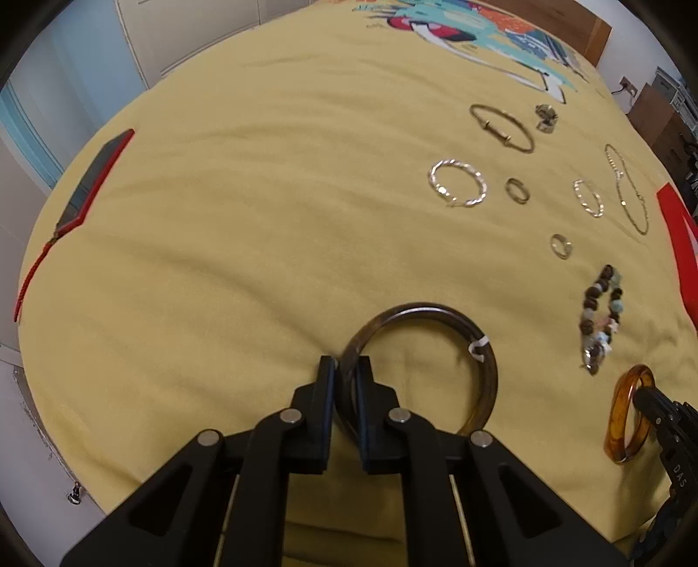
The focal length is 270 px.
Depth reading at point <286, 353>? 11.6 centimeters
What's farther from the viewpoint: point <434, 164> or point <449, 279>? Point <434, 164>
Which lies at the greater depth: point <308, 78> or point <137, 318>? Point <308, 78>
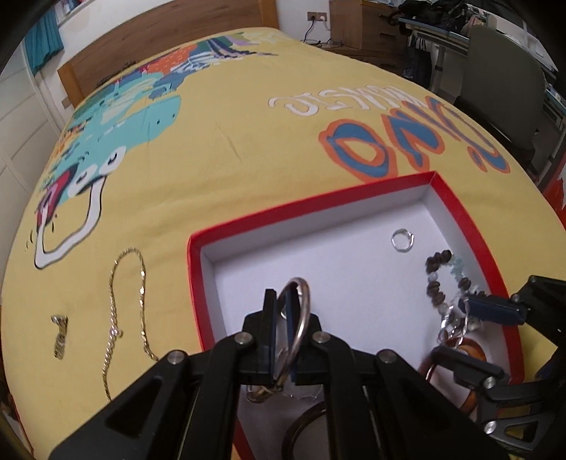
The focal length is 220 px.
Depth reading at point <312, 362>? 6.8 centimeters
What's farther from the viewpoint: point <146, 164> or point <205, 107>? Point <205, 107>
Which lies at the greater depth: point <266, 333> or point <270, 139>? Point <270, 139>
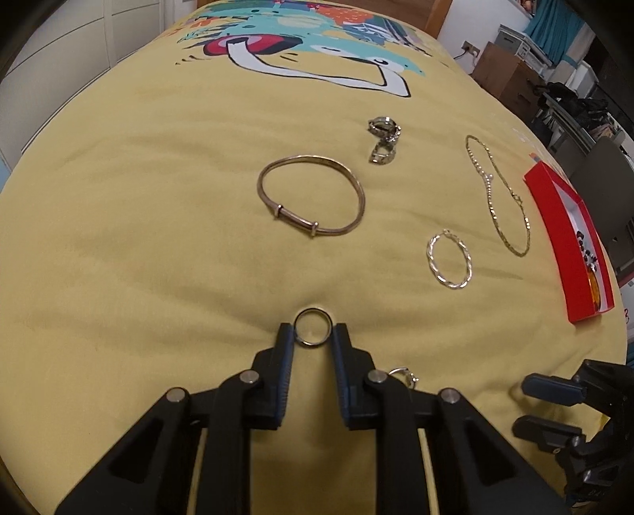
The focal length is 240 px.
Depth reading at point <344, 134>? 17.9 centimeters
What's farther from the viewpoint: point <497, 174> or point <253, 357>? Point <497, 174>
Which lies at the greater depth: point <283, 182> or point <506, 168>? Point <506, 168>
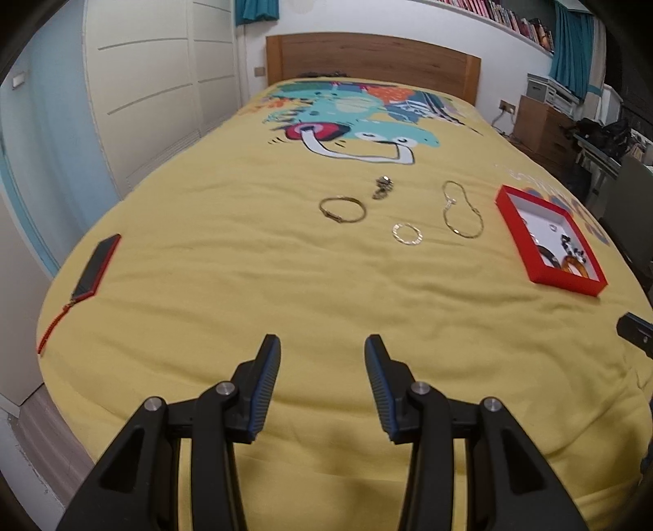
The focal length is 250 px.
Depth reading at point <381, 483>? 13.9 centimeters
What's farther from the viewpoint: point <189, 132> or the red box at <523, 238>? Point <189, 132>
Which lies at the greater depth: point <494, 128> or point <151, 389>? Point <494, 128>
